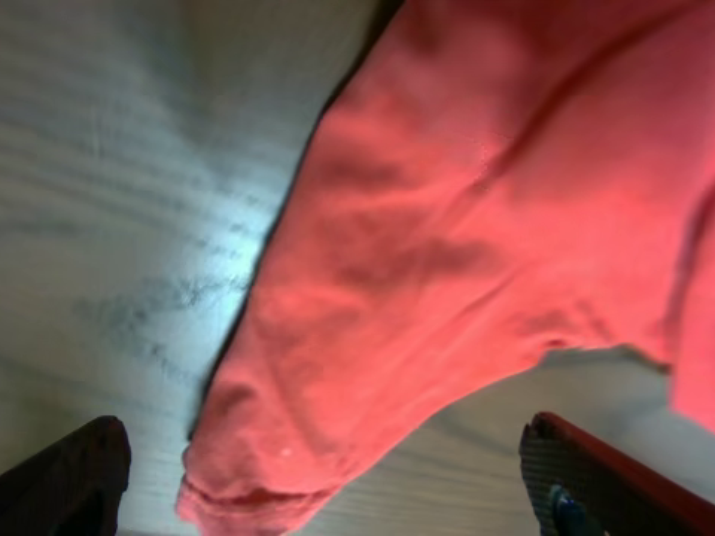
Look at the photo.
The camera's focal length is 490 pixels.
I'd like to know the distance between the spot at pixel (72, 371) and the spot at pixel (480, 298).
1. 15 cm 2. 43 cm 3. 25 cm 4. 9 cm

1. 15 cm

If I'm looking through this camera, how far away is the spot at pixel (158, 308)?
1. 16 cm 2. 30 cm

1. 16 cm

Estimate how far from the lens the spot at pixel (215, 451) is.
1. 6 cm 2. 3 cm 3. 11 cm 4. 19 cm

4. 19 cm

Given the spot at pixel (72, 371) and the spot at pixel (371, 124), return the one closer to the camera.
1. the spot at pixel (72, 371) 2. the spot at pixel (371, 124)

2. the spot at pixel (371, 124)

